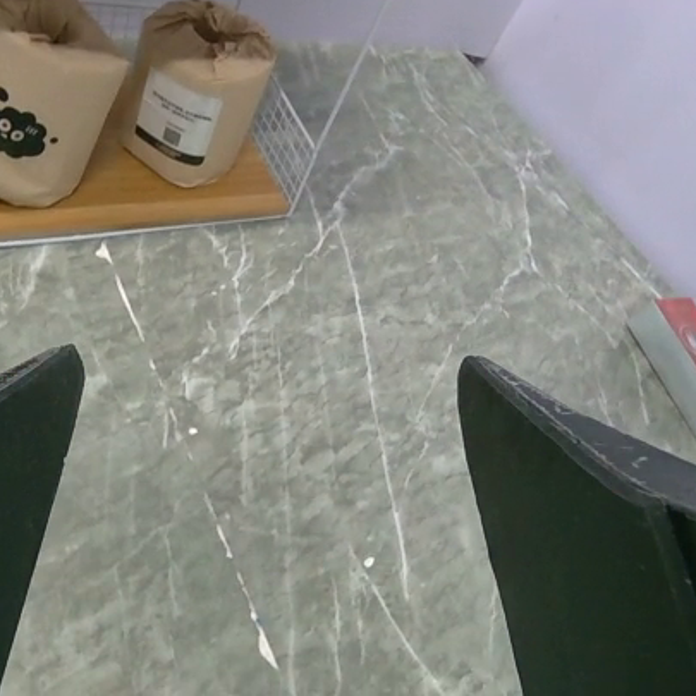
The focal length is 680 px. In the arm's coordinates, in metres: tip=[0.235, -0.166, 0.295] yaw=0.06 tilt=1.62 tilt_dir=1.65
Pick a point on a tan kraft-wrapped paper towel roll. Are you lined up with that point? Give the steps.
Tan kraft-wrapped paper towel roll: pixel (189, 98)
Where the gripper would land if lowered straight down: (98, 669)
Error right in the image: about -0.021 m (measured in the arm's xy plane; from this camera angle, the point appears right of the landing spot)
Error up in the image: about 0.358 m
Image right, in the arm's axes = (cos(yaw), sin(yaw)) = (cos(0.06), sin(0.06)) = (0.998, 0.060)
Image up, in the arm's axes = (-sin(yaw), cos(yaw)) = (-0.060, 0.998)
Move = error right * image right + error up * image up = -0.021 * (0.998, 0.060) + 0.358 * (-0.060, 0.998) = (-0.042, 0.356) m
Target = tip + move = (0.235, -0.166) + (-0.042, 0.356) = (0.193, 0.190) m
Length of the move = sqrt((-0.042)^2 + 0.356^2) = 0.358 m
Lined up (within 0.02 m)? 0.358 >= 0.02, so no
